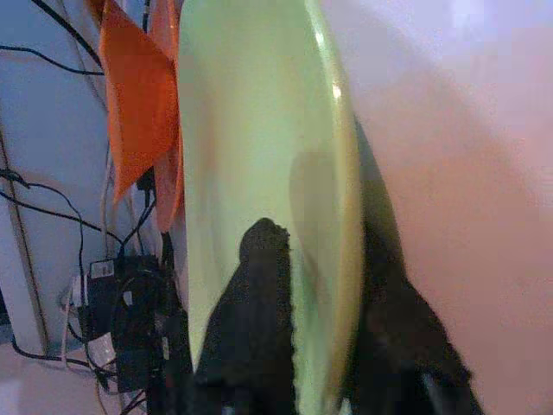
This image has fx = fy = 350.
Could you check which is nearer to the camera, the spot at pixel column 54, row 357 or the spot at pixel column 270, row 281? The spot at pixel column 270, row 281.
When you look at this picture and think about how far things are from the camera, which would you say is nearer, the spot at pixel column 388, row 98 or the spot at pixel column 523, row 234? The spot at pixel column 523, row 234.
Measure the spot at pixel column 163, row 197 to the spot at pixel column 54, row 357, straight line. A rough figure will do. Around 450 millimetres.
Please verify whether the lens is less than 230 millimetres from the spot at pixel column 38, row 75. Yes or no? No.
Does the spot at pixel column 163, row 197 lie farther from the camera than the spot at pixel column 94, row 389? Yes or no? No.
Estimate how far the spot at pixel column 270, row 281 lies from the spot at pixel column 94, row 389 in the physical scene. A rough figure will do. Around 690 millimetres.
